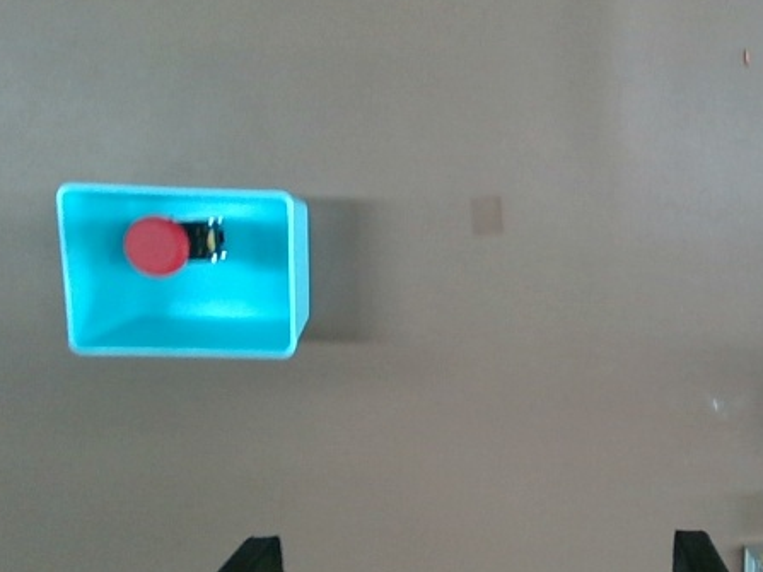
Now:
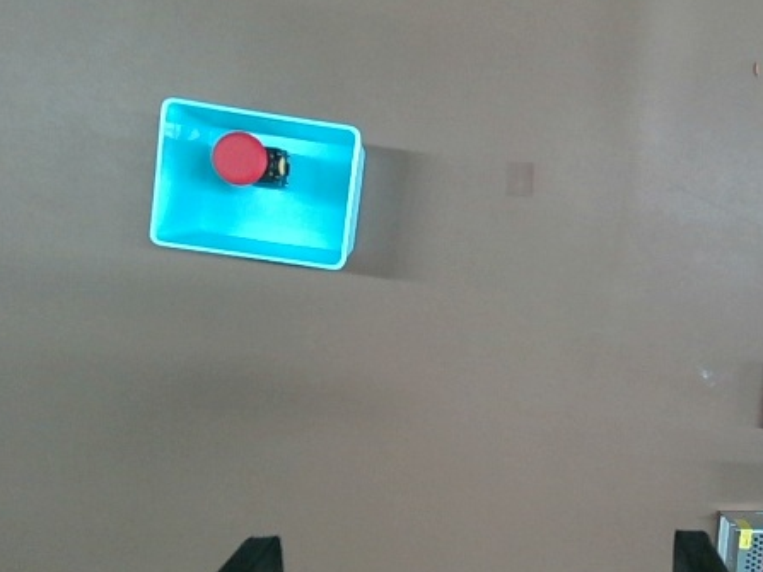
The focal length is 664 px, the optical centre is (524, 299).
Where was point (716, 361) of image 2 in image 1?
[727, 389]
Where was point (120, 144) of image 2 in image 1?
[26, 229]
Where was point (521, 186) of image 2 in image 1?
[489, 224]
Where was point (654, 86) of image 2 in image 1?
[630, 91]
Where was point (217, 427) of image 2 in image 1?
[188, 523]
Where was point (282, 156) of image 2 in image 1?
[210, 228]
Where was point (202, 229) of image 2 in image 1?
[135, 315]
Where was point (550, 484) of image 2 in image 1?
[557, 539]
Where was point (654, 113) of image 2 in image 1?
[633, 123]
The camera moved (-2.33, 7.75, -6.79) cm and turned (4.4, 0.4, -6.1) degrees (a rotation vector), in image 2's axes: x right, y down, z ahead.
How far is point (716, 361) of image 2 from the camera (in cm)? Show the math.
In image 1: (727, 389)
Lens distortion: small
With the camera's turn undone = (727, 389) rotated by (-4.4, -0.4, 6.1) degrees = (711, 462)
Parallax in y = 462 − 361 = 101 px
Pixels from centre = 462 − 299 = 163 px
Depth = (focal length × move down − pixels from centre × move ahead) / parallax = (664 × 7.75 − 163 × (-6.79)) / 101 = (5146 − (-1106.77)) / 101 = 6252.77 / 101 = 61.9 cm
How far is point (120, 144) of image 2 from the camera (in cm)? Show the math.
In image 1: (26, 229)
Lens distortion: small
With the camera's turn undone = (26, 229) rotated by (-4.4, -0.4, 6.1) degrees = (30, 227)
Parallax in x = 30 − 120 = -90 px
Pixels from centre = 30 − 524 = -494 px
Depth = (focal length × move right − pixels from centre × move ahead) / parallax = (664 × (-2.33) − (-494) × (-6.79)) / (-90) = (-1547.12 − 3354.26) / (-90) = -4901.38 / (-90) = 54.5 cm
